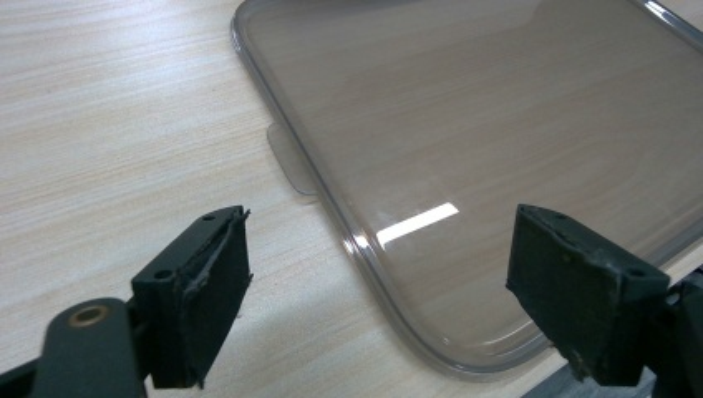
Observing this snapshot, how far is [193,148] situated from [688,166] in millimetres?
290

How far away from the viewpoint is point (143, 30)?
0.224 metres

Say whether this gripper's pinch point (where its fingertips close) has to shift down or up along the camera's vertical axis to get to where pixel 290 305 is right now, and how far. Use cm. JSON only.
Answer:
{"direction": "down", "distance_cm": 3.9}

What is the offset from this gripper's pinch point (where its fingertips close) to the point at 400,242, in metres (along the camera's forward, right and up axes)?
(0.061, 0.014, -0.014)

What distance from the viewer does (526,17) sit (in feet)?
0.887

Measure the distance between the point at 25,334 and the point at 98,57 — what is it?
15.5 centimetres

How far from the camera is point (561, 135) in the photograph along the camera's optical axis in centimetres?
21.9

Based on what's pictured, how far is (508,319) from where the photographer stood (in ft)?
0.532

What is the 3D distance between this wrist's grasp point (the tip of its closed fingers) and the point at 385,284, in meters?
0.059

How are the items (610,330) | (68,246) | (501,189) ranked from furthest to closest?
(501,189) > (68,246) > (610,330)

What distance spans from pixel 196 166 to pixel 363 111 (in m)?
0.097

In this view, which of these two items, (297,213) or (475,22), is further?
(475,22)

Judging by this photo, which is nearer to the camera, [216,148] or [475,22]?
[216,148]

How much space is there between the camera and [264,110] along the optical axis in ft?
0.669

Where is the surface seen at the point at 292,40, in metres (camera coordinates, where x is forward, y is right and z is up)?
(0.232, -0.038, 0.103)

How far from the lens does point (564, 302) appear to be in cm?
7.6

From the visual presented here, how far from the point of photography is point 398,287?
164 mm

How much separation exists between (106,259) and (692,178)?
31.9 cm

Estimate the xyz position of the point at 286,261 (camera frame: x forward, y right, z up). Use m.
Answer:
(0.164, -0.030, -0.028)

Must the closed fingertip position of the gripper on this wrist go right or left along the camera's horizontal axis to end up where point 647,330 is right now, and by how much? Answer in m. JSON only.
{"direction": "right", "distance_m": 0.042}

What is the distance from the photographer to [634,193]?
0.203 m

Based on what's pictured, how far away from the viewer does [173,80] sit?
0.208 m

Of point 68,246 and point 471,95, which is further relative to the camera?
point 471,95

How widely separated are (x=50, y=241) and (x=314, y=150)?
12.8 centimetres

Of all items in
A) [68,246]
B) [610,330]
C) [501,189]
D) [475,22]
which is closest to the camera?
[610,330]

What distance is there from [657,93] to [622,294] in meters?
0.262

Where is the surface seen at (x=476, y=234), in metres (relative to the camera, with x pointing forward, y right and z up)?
(0.181, 0.063, -0.018)
